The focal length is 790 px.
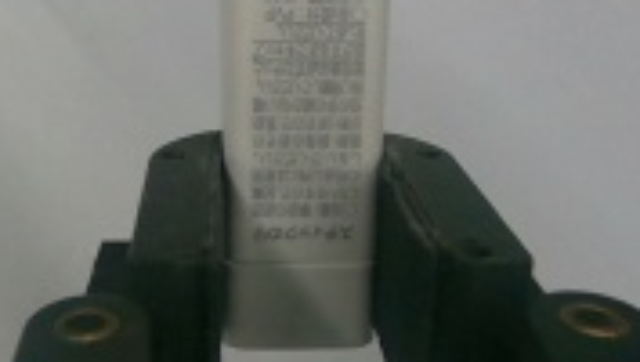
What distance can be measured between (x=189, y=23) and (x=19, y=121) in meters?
0.053

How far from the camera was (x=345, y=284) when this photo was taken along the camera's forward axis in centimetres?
9.5

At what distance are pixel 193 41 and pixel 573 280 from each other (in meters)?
0.116

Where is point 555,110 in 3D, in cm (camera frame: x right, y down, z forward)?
(6.4, -2.0, 22.7)

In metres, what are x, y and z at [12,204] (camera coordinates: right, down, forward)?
(-0.074, 0.006, 0.182)

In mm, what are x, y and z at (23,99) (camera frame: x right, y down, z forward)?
(-76, -21, 192)

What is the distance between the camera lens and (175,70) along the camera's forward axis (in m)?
0.205

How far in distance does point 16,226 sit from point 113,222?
0.023 metres

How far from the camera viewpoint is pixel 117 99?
0.650 feet

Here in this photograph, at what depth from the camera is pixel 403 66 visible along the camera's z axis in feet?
0.725

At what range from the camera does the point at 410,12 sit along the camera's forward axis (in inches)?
8.97

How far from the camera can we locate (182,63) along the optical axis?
0.675 ft

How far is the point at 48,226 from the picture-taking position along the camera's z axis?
0.599ft

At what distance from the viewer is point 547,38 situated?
23.5 cm

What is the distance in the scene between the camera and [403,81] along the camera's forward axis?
0.219 meters

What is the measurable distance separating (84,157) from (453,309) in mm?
134
